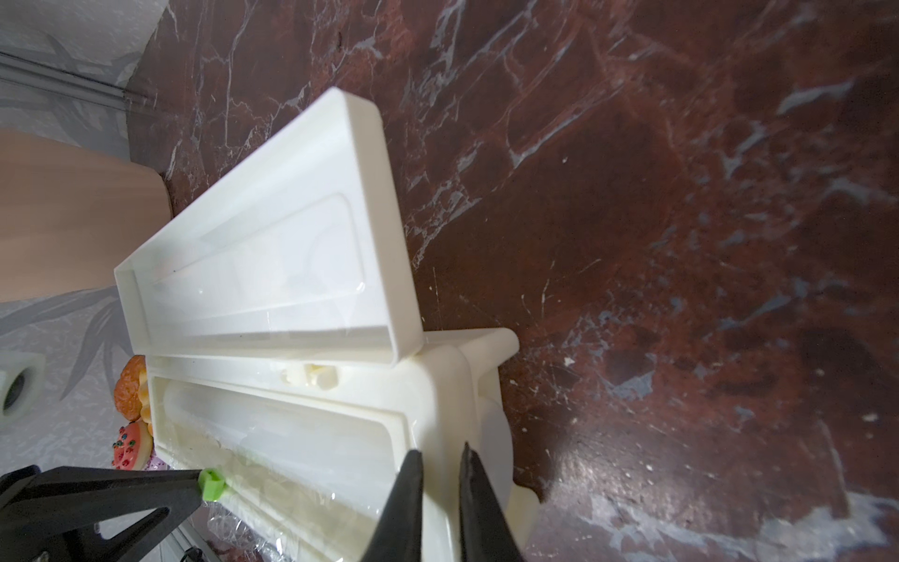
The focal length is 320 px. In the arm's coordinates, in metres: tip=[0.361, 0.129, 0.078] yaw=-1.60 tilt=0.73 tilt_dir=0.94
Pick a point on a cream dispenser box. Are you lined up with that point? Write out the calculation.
Cream dispenser box: at (271, 273)
Spot straight below the gripper: (441, 463)
Offset right in the image ≈ -0.081 m
Offset up in the image ≈ 0.051 m
Image right, in the arm's axes = (cos(yaw), sin(yaw)) = (cos(-1.60), sin(-1.60)) = (-0.029, -1.000)
Image up, in the arm's axes = (-sin(yaw), cos(yaw)) = (1.000, -0.029)
Move = offset right · image right + offset up · image up = -0.081 · (-0.029, -1.000) + 0.051 · (1.000, -0.029) = (0.053, 0.080) m
Goal = tip + move = (0.361, 0.129) + (0.053, 0.080) = (0.414, 0.209) m
Length of the move = √(0.053² + 0.080²) = 0.096 m
Lined up (within 0.02 m)? 0.096 ≥ 0.02, so no
